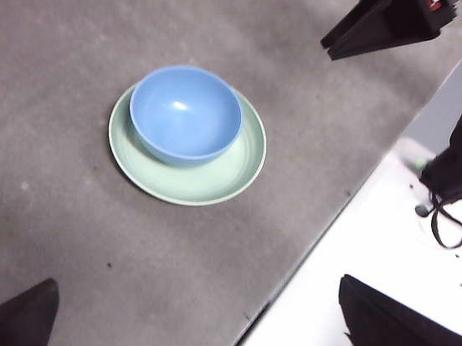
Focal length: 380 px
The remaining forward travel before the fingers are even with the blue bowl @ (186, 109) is 42.2 cm.
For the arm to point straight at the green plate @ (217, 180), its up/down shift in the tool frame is 7.9 cm down.
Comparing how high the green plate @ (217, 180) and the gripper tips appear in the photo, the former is higher.
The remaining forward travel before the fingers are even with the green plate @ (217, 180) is 35.1 cm.
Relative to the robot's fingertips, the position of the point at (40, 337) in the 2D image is lower.
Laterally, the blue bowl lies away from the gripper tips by 2.0 cm left.
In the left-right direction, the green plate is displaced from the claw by 2.0 cm right.
